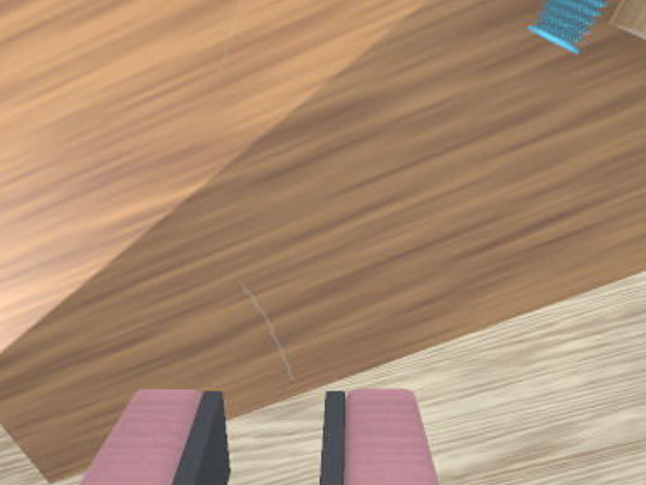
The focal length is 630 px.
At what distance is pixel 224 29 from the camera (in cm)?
18.0

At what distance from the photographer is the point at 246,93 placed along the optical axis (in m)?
0.188

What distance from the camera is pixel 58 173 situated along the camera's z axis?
20.0 centimetres

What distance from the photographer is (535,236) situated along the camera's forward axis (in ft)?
0.677

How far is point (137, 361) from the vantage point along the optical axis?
23.0cm

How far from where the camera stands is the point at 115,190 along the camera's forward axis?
7.96 inches

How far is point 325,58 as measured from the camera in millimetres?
183

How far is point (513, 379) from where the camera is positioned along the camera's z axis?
0.232 metres

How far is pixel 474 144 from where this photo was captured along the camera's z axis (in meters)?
0.193
